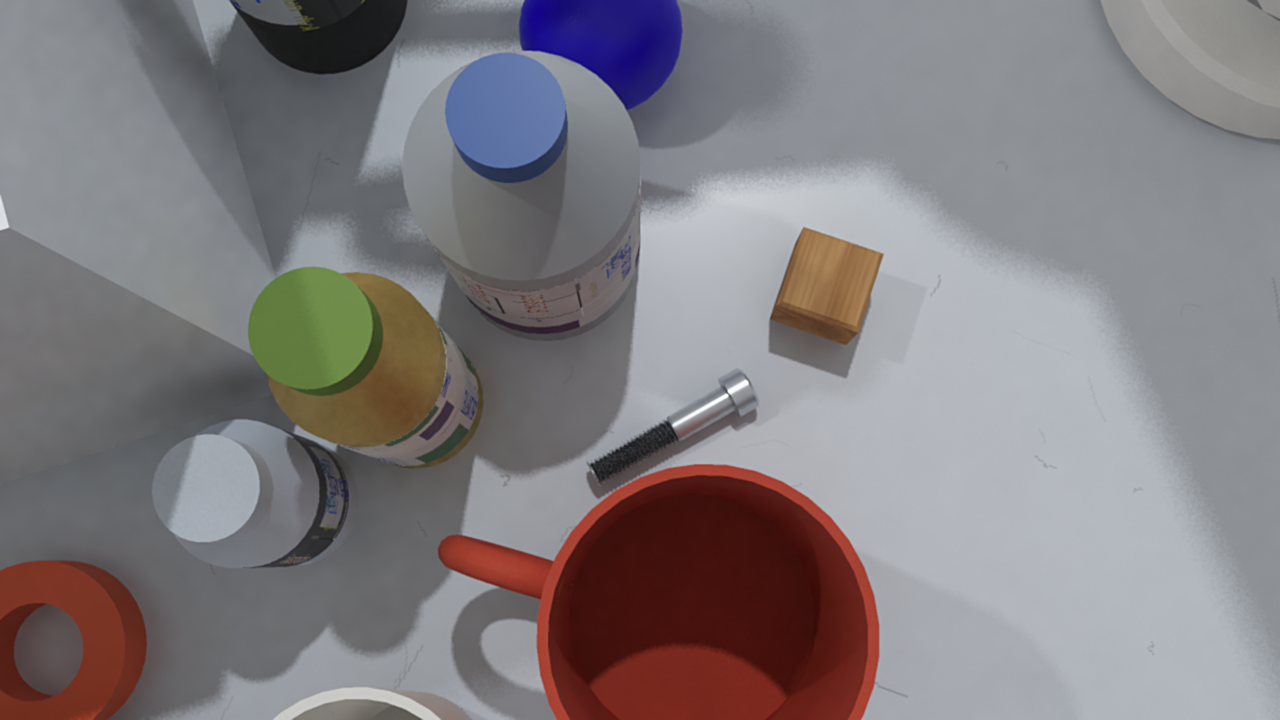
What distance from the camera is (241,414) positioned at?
45.8cm

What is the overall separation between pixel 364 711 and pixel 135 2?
0.23 meters

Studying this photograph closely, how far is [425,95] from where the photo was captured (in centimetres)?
47.6

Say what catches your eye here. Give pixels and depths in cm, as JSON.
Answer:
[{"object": "block", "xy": [826, 286], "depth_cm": 43.5}, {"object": "bottle", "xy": [255, 496], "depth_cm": 36.0}]

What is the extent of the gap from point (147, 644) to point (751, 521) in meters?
0.21

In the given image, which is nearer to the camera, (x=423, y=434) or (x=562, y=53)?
(x=423, y=434)

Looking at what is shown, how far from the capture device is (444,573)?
1.475 ft

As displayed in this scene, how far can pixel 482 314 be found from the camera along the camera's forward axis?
17.89 inches

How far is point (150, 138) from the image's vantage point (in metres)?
0.36

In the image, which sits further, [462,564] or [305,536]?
[305,536]

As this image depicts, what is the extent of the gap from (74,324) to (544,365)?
0.18 metres

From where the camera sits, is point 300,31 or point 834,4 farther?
point 834,4

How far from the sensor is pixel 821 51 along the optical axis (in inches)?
18.83

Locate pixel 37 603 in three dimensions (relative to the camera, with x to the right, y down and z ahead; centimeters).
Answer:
(-20.4, 8.2, 43.7)

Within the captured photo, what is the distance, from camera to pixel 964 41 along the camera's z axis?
479 millimetres

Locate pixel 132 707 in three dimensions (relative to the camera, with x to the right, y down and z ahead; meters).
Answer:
(-0.174, 0.119, 0.443)

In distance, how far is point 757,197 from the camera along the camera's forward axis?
47.0cm

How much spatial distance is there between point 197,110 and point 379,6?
73mm
